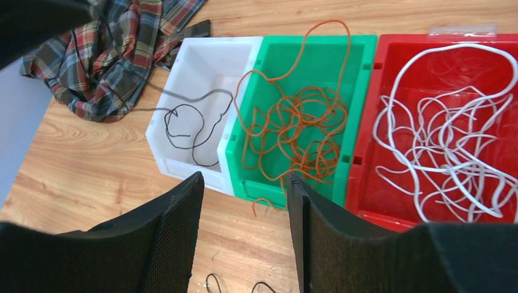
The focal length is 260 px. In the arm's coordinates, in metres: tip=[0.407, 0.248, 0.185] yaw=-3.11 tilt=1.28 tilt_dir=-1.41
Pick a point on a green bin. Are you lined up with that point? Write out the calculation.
Green bin: pixel (317, 39)
Where the gripper would land if lowered straight down: (309, 214)
Offset right in the picture ≈ 0.038 m
Offset up in the picture ≈ 0.162 m
Picture right, in the arm's axes = (cos(yaw), sin(yaw)) = (cos(-3.11), sin(-3.11)) = (-1.000, -0.032)
Picture up, in the arm's axes = (-sin(yaw), cos(yaw)) = (0.032, -1.000)
Move = offset right * picture right + offset up * picture up = 0.038 * (-1.000, -0.032) + 0.162 * (0.032, -1.000) = (-0.033, -0.163) m
Target = tip + move = (0.407, 0.248) + (-0.033, -0.163) = (0.374, 0.085) m
Length of the move = sqrt((-0.033)^2 + (-0.163)^2) = 0.166 m
Lined up (within 0.02 m)? 0.166 >= 0.02, so no
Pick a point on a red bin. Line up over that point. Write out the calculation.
Red bin: pixel (415, 39)
Where the gripper would land if lowered straight down: (309, 214)
Offset right in the picture ≈ 0.120 m
Offset up in the picture ≈ 0.132 m
Picture right, in the arm's axes = (cos(yaw), sin(yaw)) = (cos(-3.11), sin(-3.11)) = (-1.000, -0.032)
Picture up, in the arm's axes = (-sin(yaw), cos(yaw)) = (0.032, -1.000)
Move = offset right * picture right + offset up * picture up = 0.120 * (-1.000, -0.032) + 0.132 * (0.032, -1.000) = (-0.116, -0.136) m
Target = tip + move = (0.407, 0.248) + (-0.116, -0.136) = (0.291, 0.112) m
Length of the move = sqrt((-0.116)^2 + (-0.136)^2) = 0.179 m
Lined up already (within 0.02 m)? 0.179 >= 0.02, so no
